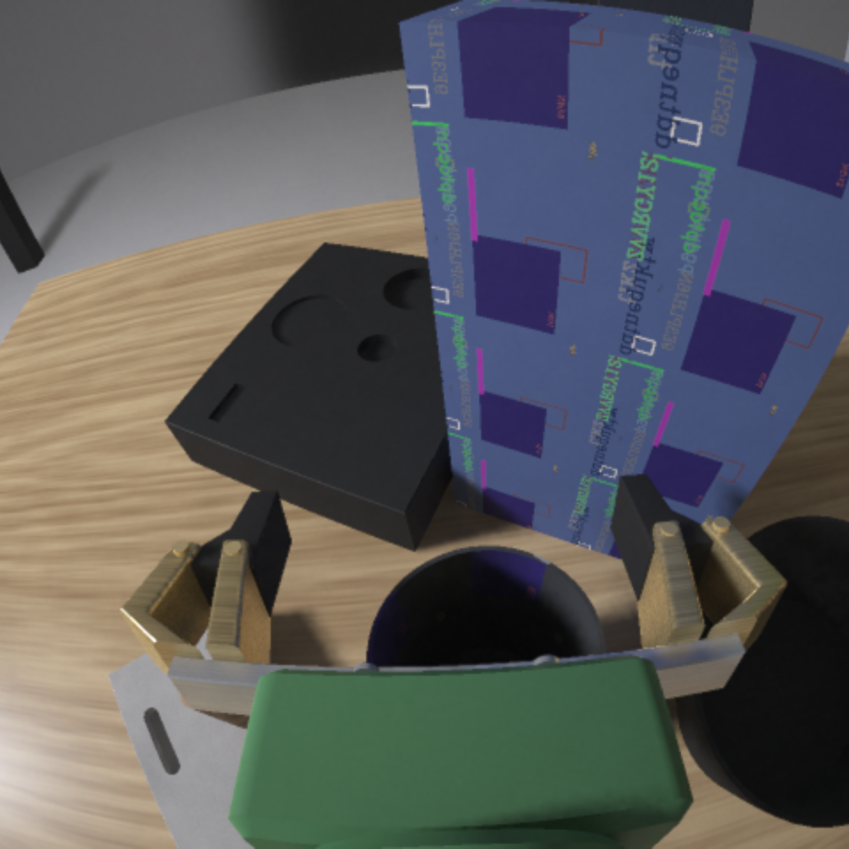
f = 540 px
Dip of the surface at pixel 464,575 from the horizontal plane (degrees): 89
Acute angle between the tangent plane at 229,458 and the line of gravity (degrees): 0
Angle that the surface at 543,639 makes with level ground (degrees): 87
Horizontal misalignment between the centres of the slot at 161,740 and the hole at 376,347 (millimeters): 215
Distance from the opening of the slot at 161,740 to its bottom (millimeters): 5
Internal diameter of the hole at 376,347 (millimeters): 21
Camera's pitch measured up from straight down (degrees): 39
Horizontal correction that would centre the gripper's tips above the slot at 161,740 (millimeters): 140
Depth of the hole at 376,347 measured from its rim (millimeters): 7
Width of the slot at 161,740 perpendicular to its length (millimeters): 8
